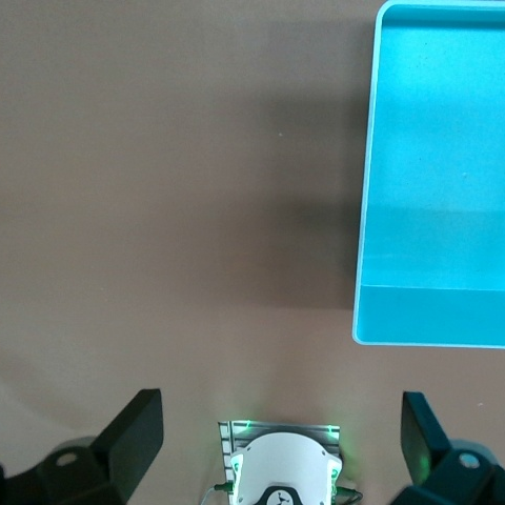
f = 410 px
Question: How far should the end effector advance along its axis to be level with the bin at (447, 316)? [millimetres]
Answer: 309 millimetres.

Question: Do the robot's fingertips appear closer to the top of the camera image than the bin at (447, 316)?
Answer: No.

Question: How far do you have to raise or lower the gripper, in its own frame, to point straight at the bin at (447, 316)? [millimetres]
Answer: 49 millimetres down.

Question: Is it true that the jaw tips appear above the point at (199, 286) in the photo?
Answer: No.

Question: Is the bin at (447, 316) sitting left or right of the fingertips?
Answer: Right.

